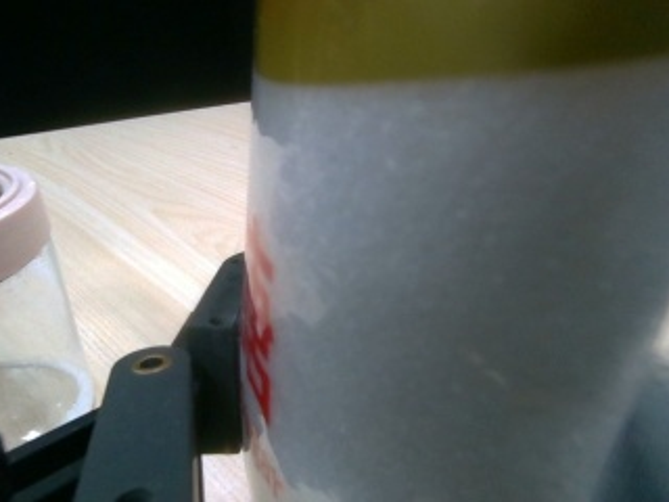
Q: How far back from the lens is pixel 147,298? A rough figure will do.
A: 25 centimeters.
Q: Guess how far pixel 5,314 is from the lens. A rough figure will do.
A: 12 centimeters.
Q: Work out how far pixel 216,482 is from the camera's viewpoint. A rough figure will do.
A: 15 centimeters.
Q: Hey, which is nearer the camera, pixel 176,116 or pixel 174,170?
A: Pixel 174,170.
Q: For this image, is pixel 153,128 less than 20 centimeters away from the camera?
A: No.
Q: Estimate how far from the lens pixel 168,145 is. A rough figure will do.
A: 49 centimeters.
